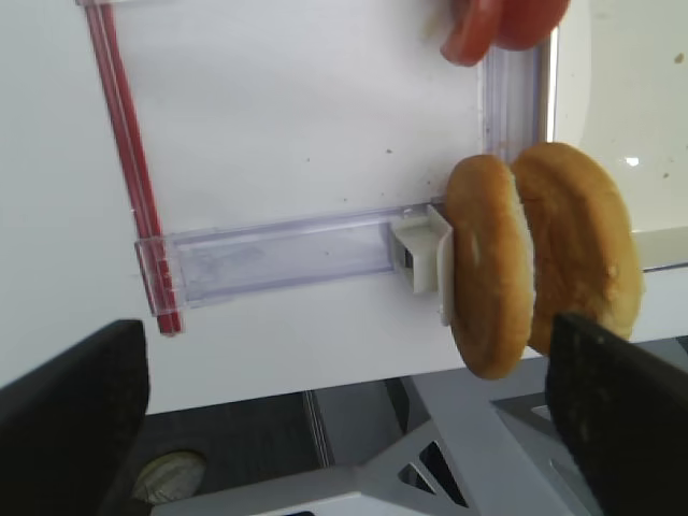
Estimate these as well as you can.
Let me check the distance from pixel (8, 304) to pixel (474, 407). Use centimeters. 43.8 centimeters.
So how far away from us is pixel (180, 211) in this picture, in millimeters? 248 millimeters.
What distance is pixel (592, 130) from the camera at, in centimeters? 25.8 centimeters.
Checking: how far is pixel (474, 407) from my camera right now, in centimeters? 54.4 centimeters.
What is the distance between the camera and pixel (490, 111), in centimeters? 25.0 centimeters.
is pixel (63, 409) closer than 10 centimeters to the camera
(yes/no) Yes.
